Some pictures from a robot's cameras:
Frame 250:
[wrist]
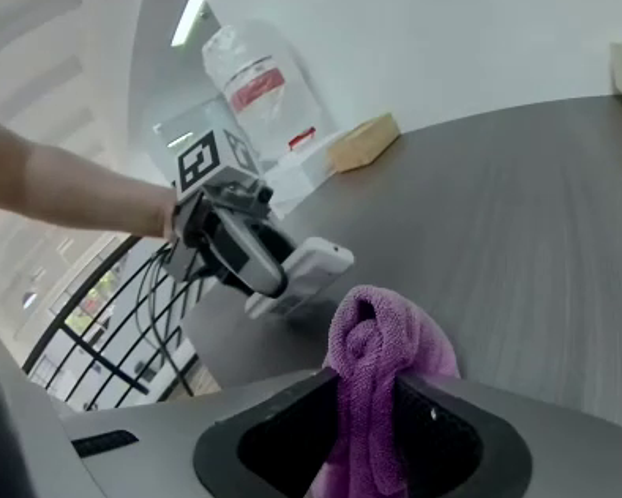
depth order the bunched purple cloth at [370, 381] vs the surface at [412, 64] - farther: surface at [412, 64]
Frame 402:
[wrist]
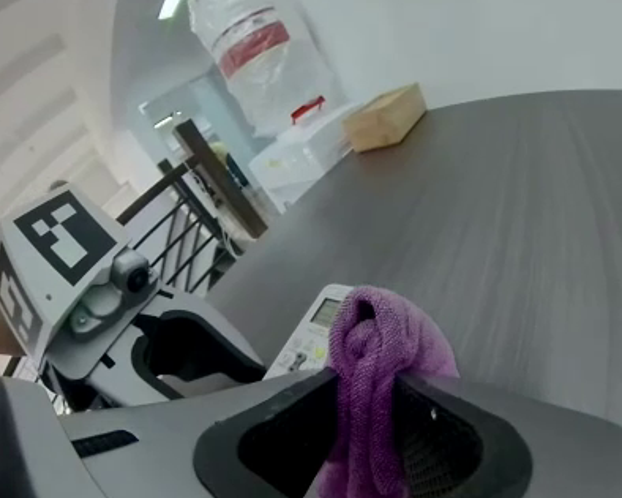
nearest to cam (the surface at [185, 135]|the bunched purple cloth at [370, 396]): bunched purple cloth at [370, 396]
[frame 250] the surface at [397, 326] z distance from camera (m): 0.095
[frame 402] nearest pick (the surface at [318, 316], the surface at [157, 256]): surface at [318, 316]
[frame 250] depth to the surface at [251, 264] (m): 0.193
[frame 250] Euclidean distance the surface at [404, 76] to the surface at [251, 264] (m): 0.696
